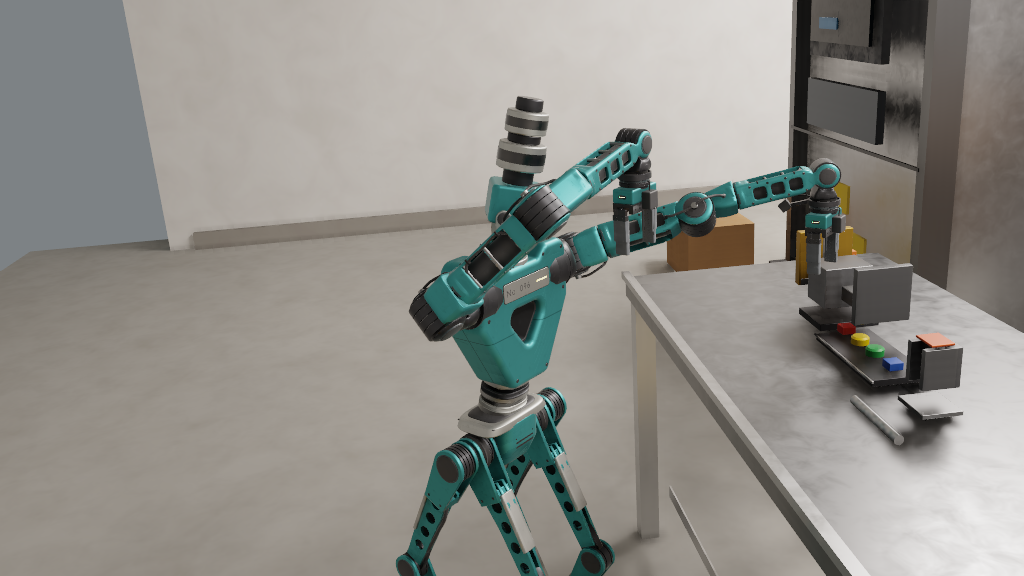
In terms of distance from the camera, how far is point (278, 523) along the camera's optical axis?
322.2 cm

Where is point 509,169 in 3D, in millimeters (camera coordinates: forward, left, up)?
(1863, 5, 242)

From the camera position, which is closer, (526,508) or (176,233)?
(526,508)

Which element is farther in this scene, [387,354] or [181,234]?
[181,234]

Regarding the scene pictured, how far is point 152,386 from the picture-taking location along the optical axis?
4485 mm

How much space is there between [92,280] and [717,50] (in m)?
4.89

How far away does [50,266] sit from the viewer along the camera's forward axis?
6.81 m

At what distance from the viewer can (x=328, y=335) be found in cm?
500.3

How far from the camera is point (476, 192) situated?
23.396ft

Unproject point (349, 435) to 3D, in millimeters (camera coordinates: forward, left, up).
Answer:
(3836, 685, -621)

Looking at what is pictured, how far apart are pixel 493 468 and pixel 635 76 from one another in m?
5.42

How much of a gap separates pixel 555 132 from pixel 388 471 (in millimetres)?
4097

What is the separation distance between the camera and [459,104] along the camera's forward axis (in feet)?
22.67

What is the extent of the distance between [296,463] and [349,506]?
1.447 ft

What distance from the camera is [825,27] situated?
13.544 feet

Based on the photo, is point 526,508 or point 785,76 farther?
point 785,76

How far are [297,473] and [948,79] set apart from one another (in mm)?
2904

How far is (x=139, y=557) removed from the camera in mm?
3079

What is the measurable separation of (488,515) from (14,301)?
4339mm

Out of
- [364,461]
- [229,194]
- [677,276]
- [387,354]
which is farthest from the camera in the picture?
[229,194]

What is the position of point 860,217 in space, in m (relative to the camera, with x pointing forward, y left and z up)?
(4.265, -1.632, 0.330)

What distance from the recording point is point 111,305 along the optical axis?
5.79 metres

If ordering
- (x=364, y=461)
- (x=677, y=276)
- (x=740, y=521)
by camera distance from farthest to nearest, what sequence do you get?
(x=364, y=461), (x=740, y=521), (x=677, y=276)
